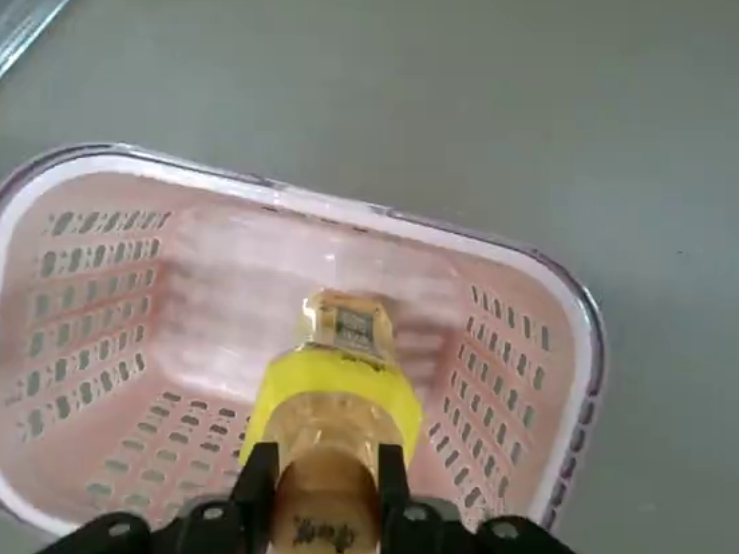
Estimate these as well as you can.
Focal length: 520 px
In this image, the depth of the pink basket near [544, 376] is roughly 27.2 centimetres.
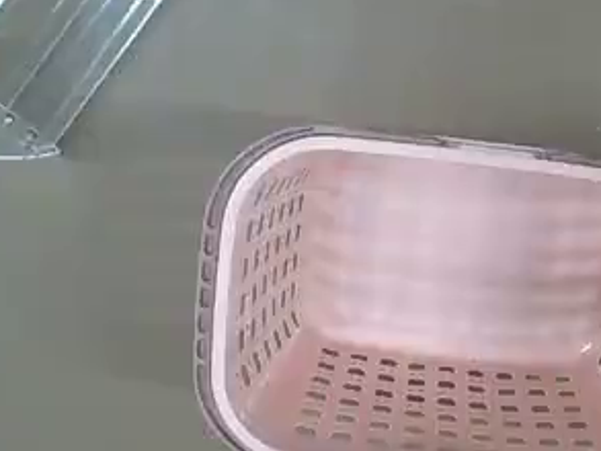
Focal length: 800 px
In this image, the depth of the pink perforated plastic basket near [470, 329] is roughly 60.0 centimetres.
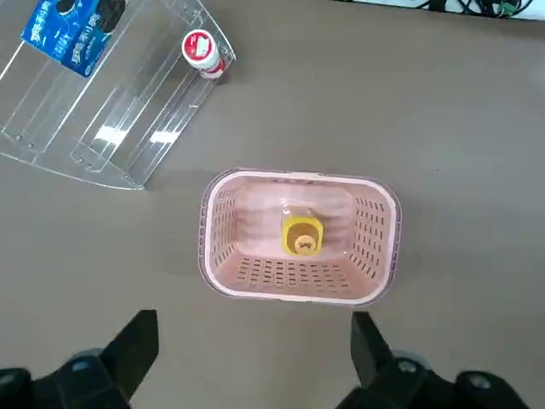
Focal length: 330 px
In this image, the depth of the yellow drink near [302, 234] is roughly 47.2 centimetres.
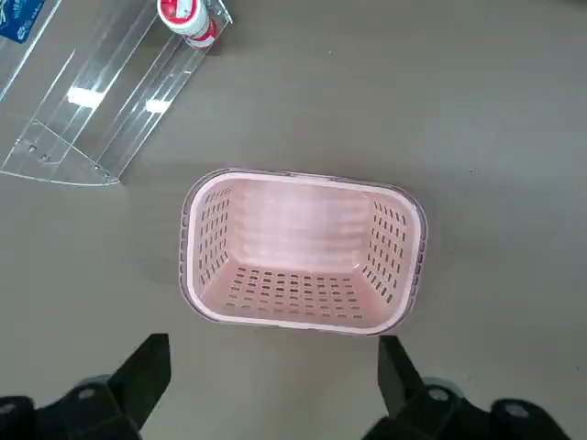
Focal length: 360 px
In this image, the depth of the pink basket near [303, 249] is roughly 61.3 centimetres.
